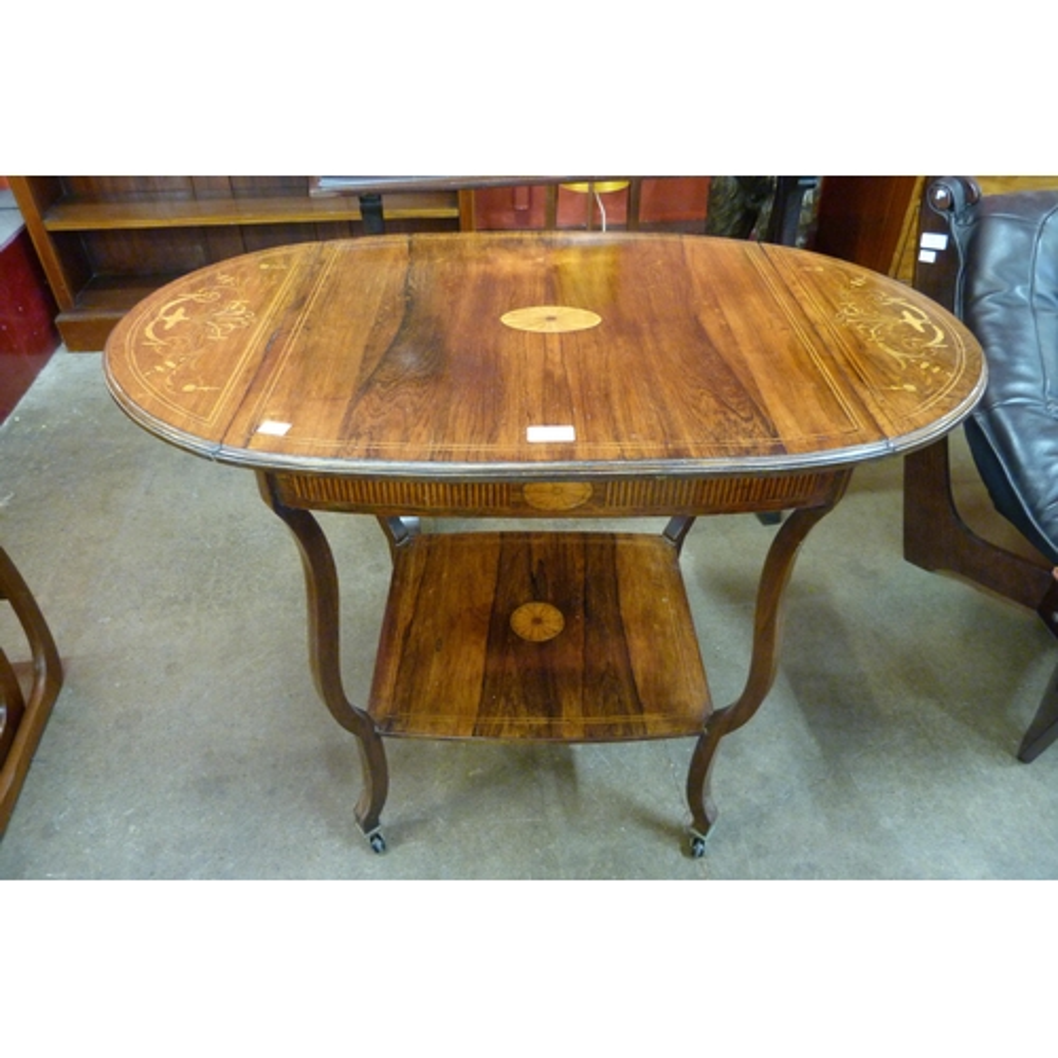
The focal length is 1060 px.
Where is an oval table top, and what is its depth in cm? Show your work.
Position in the image: (544, 360)
Endpoints: (106, 354), (982, 360)
Size in the image = √((982 - 106)² + (360 - 354)²) = 876 px
Real size ≈ 93.3 cm
Depth = focal length · real size / size in the image = 1060 · 93.3 / 876 = 112.9 cm
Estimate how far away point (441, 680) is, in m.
1.351
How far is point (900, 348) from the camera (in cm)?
114.4
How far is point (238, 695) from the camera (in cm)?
161.2
